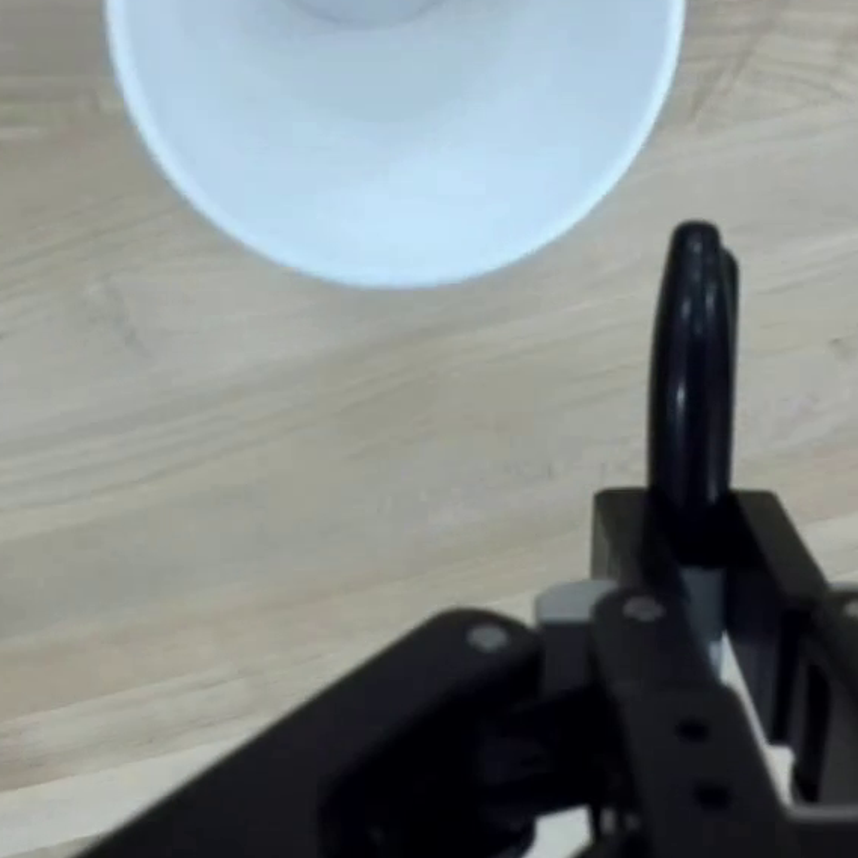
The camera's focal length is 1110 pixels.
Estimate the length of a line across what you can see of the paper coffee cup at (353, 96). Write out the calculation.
Physical size: about 8.6 cm
Edge pixels: (122, 96), (665, 96)
Apparent size = 665 - 122 = 543 px
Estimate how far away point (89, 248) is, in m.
0.30
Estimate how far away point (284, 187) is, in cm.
20.2
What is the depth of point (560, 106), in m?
0.21
